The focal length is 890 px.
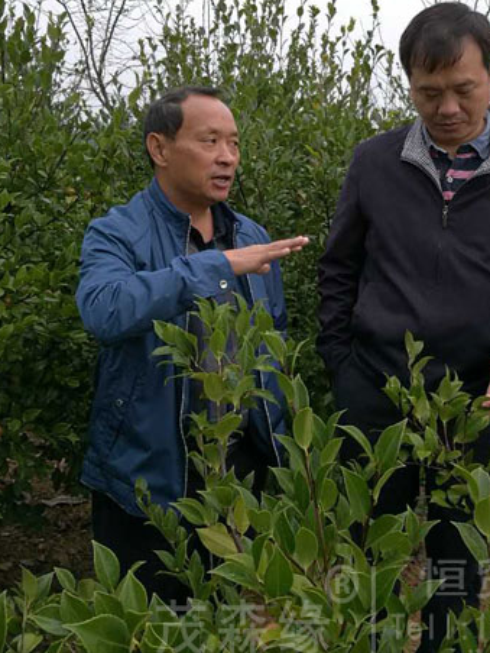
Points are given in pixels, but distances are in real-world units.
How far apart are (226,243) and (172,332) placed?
142 centimetres

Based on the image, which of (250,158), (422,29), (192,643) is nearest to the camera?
(192,643)

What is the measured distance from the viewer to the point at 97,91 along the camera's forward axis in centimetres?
723

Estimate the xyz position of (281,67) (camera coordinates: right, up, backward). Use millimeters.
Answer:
(232, 1669, -5647)

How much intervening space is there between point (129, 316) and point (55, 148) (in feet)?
4.71

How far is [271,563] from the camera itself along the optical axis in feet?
3.29

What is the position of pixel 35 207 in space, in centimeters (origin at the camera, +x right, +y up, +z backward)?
(-82, 47, -352)

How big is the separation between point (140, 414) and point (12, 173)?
1.47 metres

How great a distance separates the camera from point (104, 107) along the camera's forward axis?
509cm

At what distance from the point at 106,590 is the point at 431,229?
1636 millimetres

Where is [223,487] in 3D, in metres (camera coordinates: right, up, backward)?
(-0.03, -0.22, -1.22)

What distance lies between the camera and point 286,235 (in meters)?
3.93

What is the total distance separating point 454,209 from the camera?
8.22 feet

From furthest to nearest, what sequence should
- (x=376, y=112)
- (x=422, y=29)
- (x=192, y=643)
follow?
(x=376, y=112), (x=422, y=29), (x=192, y=643)

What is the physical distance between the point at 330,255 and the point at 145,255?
579mm

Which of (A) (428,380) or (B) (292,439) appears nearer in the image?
(B) (292,439)

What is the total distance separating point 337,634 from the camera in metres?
1.05

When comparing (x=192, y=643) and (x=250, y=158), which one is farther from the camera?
(x=250, y=158)

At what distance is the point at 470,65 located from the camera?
237 cm

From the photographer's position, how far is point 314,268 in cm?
387

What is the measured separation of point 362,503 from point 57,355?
95.3 inches

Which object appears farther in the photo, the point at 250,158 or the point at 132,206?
the point at 250,158

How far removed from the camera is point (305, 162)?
407cm
